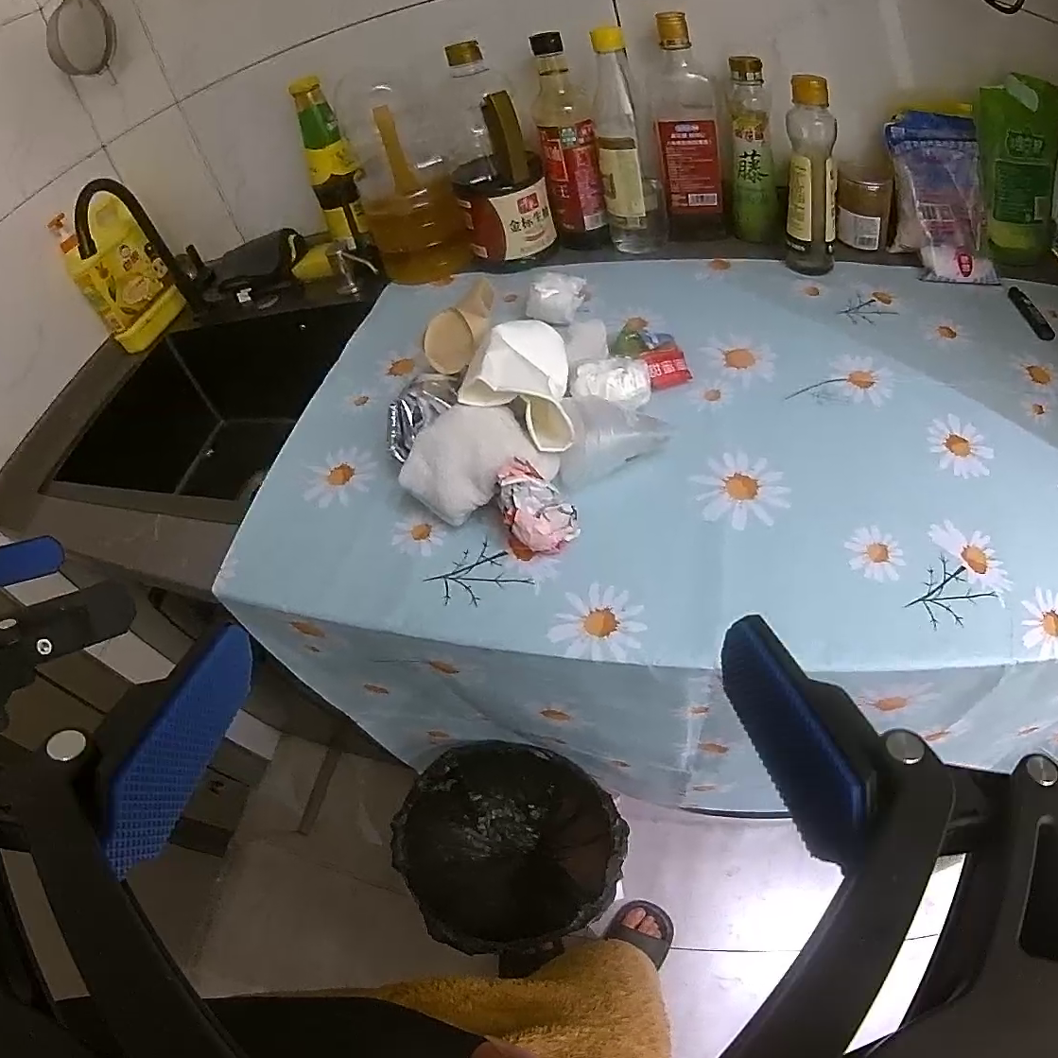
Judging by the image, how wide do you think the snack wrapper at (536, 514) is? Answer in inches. 1.5 inches
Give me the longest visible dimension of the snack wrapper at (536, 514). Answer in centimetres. 6.0 centimetres
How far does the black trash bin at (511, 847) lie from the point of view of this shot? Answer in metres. 0.628 metres
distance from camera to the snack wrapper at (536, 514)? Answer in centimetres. 33.9 centimetres
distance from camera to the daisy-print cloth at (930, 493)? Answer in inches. 12.0 inches
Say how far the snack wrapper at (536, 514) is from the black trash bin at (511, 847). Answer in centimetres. 54.4 centimetres
